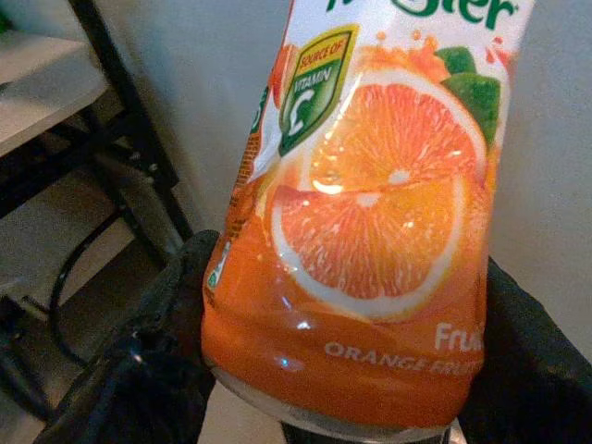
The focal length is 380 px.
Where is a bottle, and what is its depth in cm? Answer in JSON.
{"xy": [361, 213], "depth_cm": 5.9}
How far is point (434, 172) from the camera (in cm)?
6.1
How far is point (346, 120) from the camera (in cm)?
6.2
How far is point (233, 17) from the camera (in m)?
0.350
